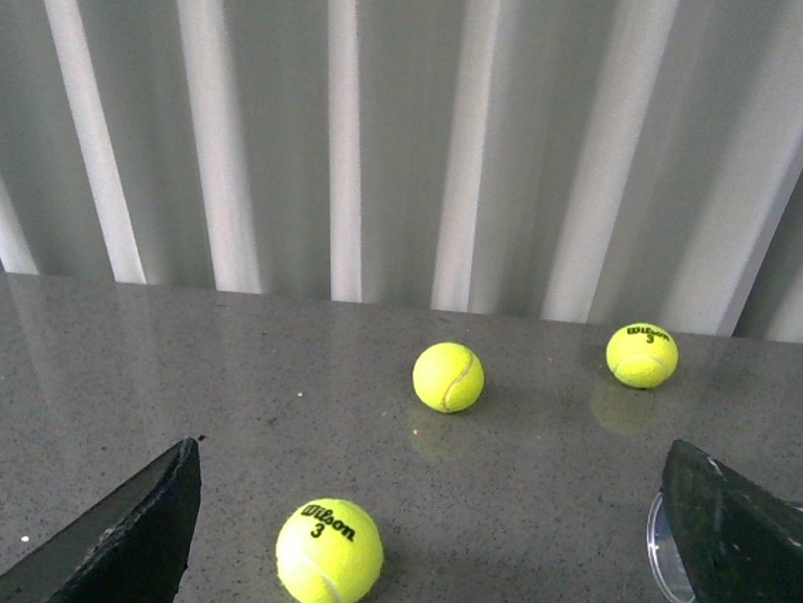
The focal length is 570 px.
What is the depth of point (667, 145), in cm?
61.0
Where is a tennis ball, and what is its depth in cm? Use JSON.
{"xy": [329, 545], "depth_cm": 34.2}
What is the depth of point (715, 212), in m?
0.64
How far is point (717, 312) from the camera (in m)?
0.69
